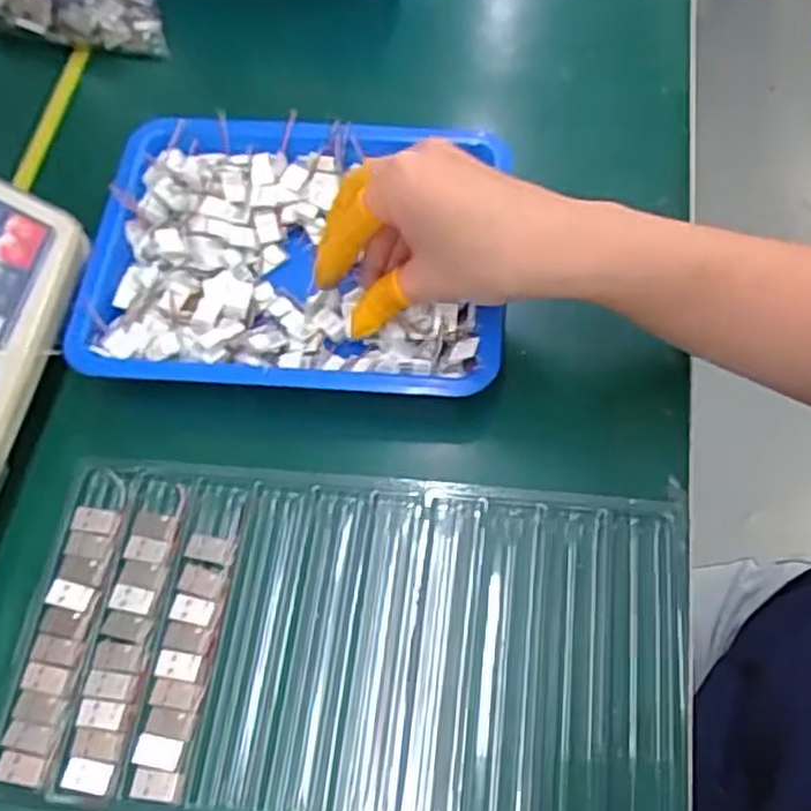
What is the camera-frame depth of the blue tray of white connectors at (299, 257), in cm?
42.0
